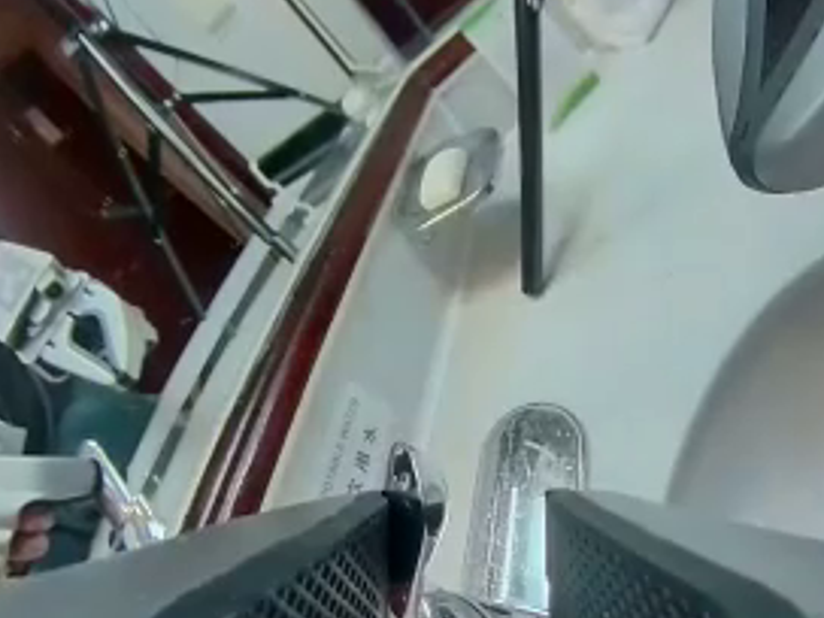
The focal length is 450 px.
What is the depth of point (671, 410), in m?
0.22
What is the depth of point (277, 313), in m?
0.24
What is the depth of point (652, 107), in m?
0.40
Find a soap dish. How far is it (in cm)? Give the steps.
Pixel: (483, 146)
Edges: (398, 211), (502, 142)
Apparent size = sqrt((502 - 398)^2 + (211 - 142)^2) = 125 px
Physical size ≈ 9.4 cm
Distance from the camera = focal length * physical size / apparent size = 450 * 9.4 / 125 = 33.8 cm
